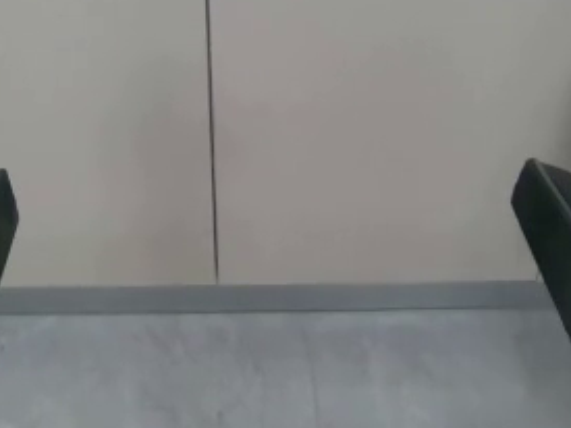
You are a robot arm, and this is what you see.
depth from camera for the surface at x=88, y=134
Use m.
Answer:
0.726 meters
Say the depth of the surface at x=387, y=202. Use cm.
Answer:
83.1 centimeters
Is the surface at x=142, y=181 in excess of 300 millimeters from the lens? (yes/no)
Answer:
yes
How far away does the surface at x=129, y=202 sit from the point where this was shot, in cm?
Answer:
79.5 centimeters
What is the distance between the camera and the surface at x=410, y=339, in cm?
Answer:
99.2 centimeters
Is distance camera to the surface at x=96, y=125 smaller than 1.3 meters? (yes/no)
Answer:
yes
